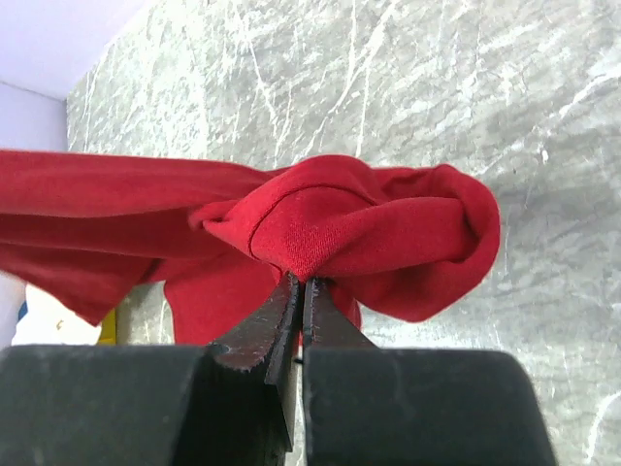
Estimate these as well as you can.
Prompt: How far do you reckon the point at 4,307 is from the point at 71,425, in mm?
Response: About 905 millimeters.

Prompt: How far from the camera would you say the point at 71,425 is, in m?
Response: Maybe 0.030 meters.

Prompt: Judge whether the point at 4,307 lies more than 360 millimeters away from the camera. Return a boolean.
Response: True

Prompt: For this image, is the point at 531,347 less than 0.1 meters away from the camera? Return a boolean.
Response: False

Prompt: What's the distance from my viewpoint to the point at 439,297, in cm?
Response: Its depth is about 16.7 centimeters.

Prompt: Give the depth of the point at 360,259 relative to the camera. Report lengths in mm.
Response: Somewhere near 144 millimeters.

